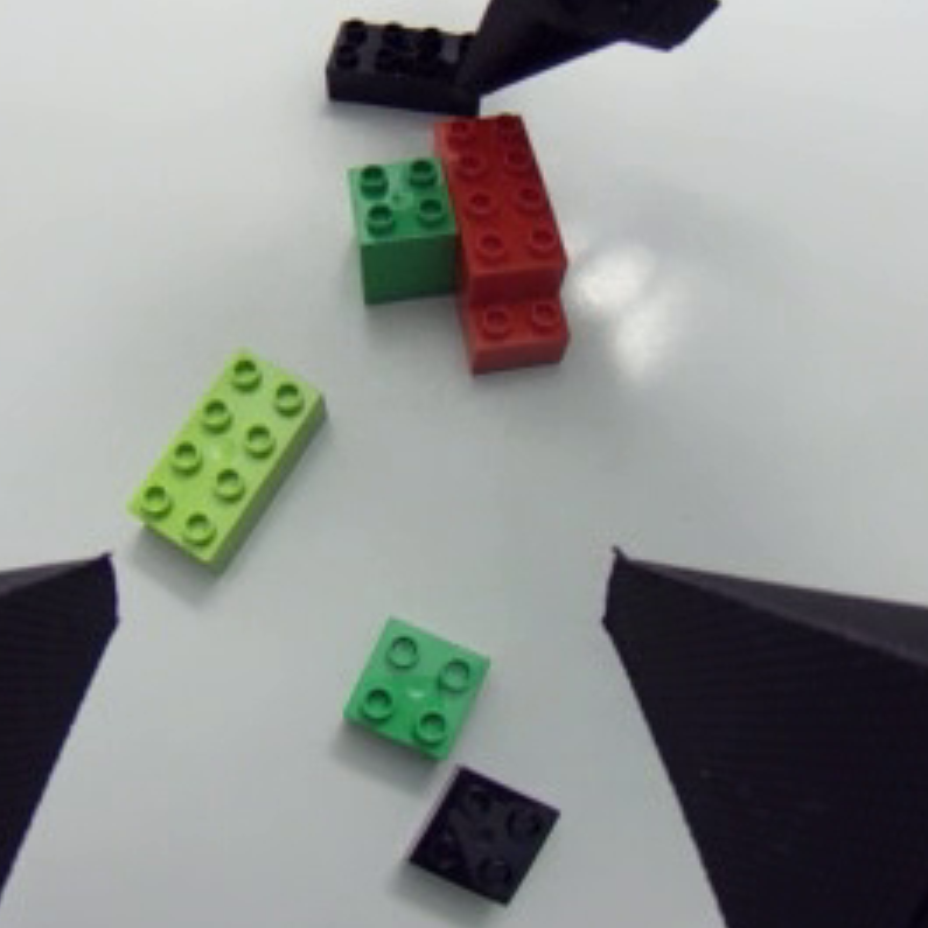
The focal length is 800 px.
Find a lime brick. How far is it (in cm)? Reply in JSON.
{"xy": [225, 456], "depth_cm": 23.6}
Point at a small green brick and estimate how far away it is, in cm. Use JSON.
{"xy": [418, 681], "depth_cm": 20.7}
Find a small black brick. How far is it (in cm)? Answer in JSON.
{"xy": [481, 831], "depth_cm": 18.8}
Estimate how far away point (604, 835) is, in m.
0.200
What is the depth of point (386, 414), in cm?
26.0
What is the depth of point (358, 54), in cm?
30.6
